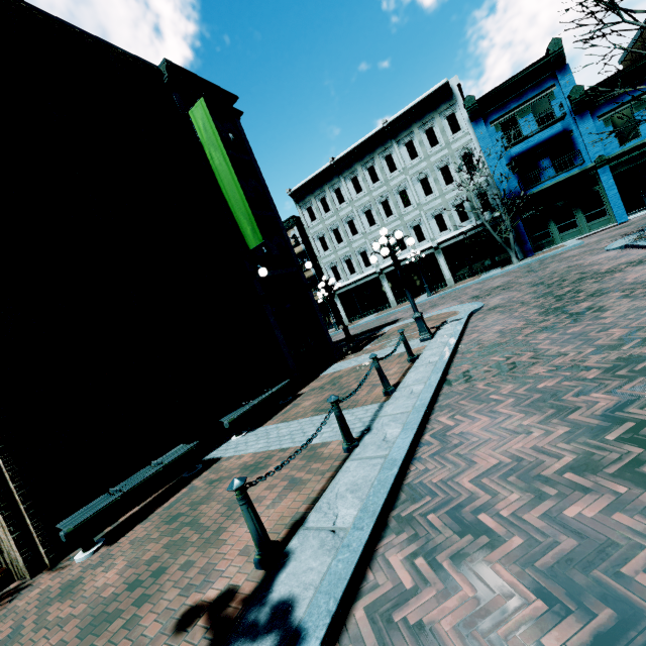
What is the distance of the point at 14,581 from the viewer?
5.61 meters

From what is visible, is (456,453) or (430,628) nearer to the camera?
(430,628)

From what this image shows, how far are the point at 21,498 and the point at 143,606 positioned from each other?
137 inches

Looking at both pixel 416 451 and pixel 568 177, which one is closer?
pixel 416 451

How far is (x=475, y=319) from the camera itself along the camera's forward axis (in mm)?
10672

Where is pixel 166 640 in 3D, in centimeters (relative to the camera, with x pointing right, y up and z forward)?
(-137, -277, 281)

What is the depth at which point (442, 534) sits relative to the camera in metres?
2.84

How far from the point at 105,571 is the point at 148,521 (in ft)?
3.34

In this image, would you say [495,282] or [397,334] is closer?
[397,334]

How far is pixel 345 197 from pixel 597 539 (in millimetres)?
28839

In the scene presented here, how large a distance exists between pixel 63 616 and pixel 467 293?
18720 mm

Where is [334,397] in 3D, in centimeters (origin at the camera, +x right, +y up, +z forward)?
(17, -111, 484)

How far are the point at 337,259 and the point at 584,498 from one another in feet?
92.3

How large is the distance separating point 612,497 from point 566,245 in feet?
72.5

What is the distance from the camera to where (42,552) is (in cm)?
520

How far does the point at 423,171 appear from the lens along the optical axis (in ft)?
81.5

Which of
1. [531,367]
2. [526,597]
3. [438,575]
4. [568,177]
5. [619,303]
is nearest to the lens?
[526,597]

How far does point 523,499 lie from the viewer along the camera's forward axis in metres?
2.86

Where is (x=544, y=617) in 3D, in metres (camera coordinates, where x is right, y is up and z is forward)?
(1.34, -1.78, 1.95)

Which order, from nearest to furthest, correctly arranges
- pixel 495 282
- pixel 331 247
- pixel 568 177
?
pixel 495 282
pixel 568 177
pixel 331 247

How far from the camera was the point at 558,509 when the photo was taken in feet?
8.59

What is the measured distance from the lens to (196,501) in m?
5.39

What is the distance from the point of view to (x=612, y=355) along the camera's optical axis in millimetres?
4672
